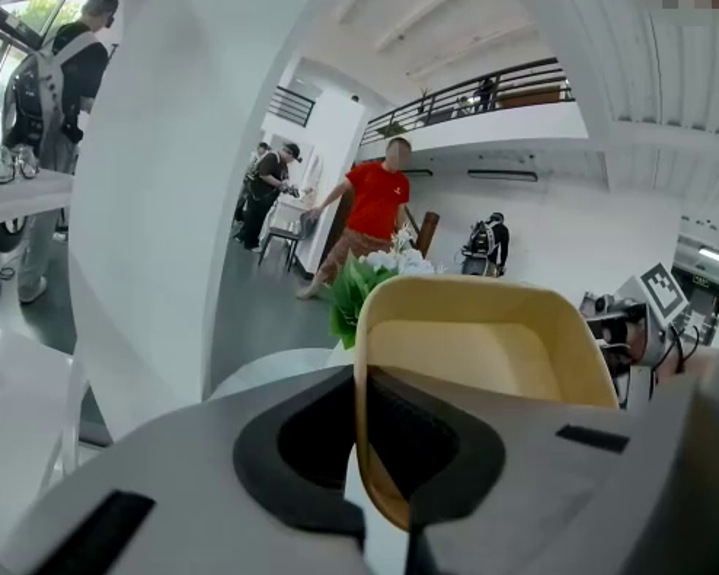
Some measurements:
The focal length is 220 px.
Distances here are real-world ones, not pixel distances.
- point-to-point distance the point at column 470, row 67–the point at column 552, row 137: 2.90 metres.
- the point at column 220, row 150 z-depth: 0.20 metres.
- sensor-to-point at column 319, row 323 distance: 1.88 metres.
